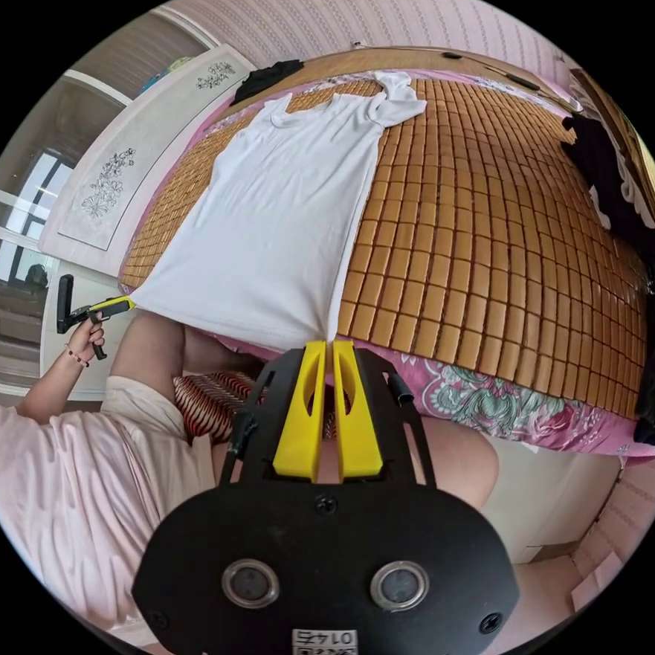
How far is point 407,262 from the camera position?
0.721 feet

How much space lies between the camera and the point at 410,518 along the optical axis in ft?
0.118

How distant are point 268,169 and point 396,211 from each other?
0.276 metres

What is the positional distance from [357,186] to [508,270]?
0.227 meters

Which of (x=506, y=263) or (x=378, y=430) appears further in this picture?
(x=506, y=263)

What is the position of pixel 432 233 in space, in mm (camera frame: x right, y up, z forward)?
(122, 111, 215)

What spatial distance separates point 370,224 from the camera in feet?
0.816

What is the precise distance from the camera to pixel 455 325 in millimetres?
189

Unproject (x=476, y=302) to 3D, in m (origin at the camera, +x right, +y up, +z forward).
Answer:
(0.154, 0.027, 0.184)

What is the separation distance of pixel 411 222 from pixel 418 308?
111 millimetres

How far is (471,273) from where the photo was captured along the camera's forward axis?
0.190 m

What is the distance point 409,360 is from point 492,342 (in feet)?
0.299

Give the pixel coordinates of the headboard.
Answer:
(133, 163)

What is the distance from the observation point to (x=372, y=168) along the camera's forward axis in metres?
0.263

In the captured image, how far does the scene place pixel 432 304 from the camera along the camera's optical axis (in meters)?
0.201

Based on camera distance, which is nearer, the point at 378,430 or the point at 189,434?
the point at 378,430

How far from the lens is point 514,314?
0.166 m
